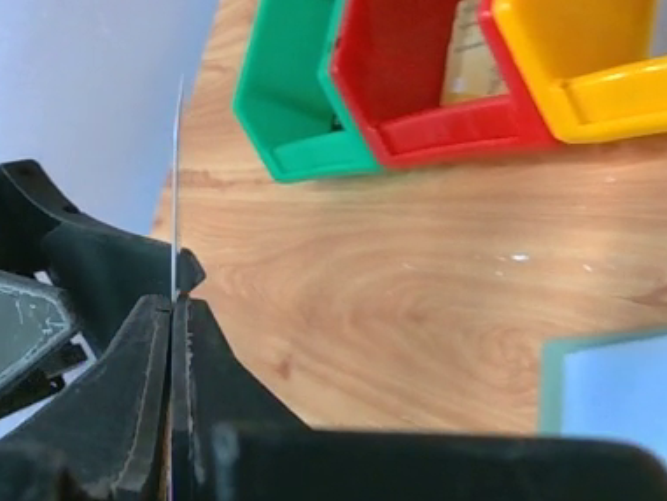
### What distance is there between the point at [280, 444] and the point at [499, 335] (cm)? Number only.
36.0

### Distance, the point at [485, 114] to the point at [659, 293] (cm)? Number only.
10.5

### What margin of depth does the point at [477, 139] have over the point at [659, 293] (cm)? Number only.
5.4

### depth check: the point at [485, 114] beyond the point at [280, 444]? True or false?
True

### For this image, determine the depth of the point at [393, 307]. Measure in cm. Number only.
45.3

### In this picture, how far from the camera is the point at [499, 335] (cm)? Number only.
38.5

